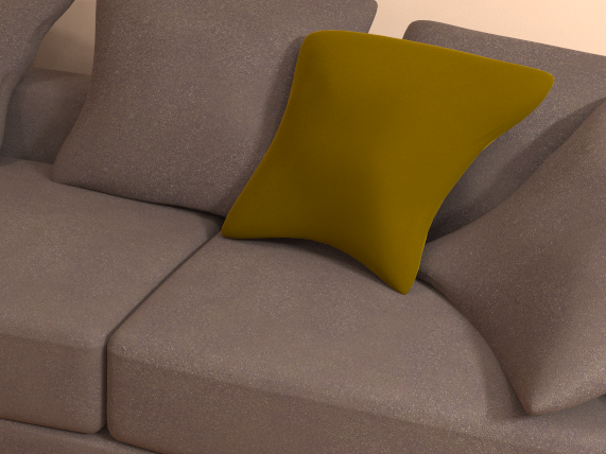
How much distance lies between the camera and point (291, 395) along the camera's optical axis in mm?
1690

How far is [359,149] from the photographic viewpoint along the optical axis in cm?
203

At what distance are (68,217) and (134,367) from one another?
2.04 feet

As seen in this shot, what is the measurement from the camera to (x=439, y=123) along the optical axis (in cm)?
201

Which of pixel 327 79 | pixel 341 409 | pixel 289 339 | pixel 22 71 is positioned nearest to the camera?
pixel 341 409

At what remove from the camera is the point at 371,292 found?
6.54 ft

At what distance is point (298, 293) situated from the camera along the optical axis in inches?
77.5

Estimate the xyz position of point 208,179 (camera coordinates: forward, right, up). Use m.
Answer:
(2.37, -0.24, 0.12)

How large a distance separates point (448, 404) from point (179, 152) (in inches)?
41.4

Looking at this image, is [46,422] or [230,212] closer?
[46,422]

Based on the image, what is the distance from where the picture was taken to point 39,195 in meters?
2.40

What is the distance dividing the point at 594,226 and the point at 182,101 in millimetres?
1098

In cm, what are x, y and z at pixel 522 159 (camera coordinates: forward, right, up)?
(216, 49, 15)

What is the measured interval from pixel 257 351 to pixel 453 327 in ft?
1.34

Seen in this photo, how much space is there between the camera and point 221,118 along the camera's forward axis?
2.34 metres

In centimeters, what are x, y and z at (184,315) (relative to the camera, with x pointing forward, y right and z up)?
(185, -24, -18)

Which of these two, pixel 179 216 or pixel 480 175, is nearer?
pixel 480 175

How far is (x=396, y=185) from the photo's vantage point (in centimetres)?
200

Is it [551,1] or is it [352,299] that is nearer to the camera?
[352,299]

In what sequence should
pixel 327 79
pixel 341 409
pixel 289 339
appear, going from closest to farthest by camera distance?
pixel 341 409 < pixel 289 339 < pixel 327 79

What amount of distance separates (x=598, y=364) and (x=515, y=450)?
0.69 ft

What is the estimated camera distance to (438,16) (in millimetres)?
2857
